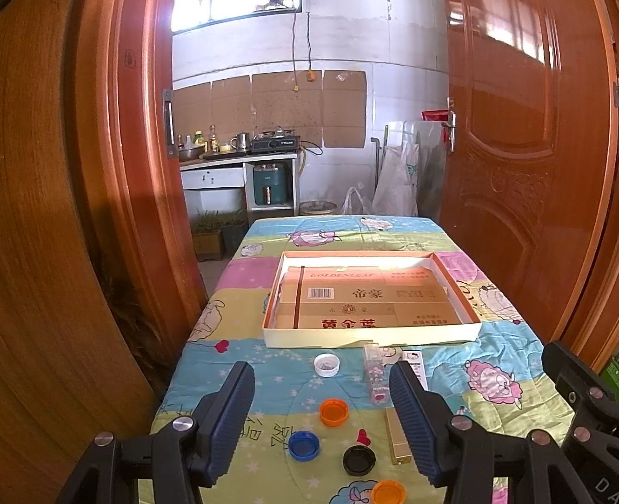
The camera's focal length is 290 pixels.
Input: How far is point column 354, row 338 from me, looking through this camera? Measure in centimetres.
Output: 35
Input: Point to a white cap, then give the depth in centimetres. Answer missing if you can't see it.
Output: column 326, row 364, 32 centimeters
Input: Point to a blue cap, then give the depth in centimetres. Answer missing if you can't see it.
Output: column 304, row 445, 23 centimeters
